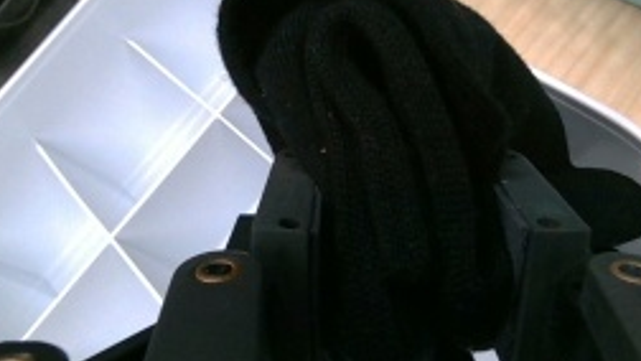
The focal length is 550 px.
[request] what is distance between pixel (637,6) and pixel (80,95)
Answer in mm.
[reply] Approx. 243 millimetres.
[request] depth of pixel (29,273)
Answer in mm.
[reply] Approx. 282 millimetres.
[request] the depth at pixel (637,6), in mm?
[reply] Approx. 218 millimetres.
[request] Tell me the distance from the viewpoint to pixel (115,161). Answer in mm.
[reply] Approx. 282 millimetres.
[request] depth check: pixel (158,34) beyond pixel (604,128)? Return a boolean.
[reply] True
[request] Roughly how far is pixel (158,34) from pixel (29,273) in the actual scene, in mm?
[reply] Approx. 135 millimetres.
